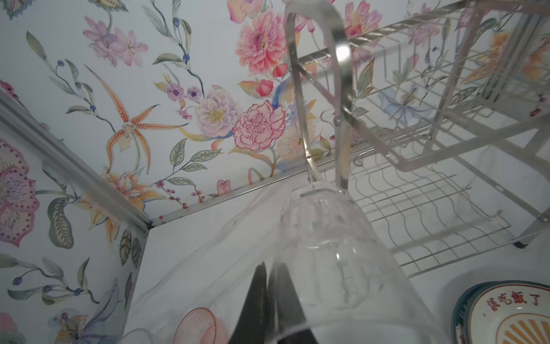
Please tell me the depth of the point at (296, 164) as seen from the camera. 647mm
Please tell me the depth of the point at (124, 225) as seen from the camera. 570mm
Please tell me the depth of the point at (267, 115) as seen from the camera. 529mm
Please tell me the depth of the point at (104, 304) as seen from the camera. 449mm
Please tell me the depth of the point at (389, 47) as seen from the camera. 501mm
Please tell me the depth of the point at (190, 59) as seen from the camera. 409mm
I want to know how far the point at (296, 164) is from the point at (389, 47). 388mm
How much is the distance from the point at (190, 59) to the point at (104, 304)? 557mm
